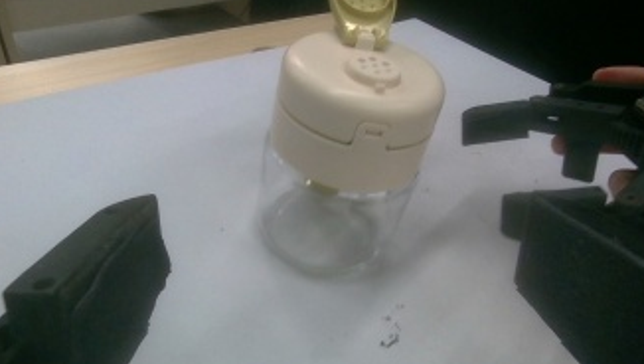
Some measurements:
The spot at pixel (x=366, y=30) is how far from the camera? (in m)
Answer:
0.211
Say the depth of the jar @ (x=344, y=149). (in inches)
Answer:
7.3
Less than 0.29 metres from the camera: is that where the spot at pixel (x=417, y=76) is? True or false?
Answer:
True
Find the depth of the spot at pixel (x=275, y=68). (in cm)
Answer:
42.9
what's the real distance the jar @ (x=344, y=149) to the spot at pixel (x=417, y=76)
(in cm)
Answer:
5.0
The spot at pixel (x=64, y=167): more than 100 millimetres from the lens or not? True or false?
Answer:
True
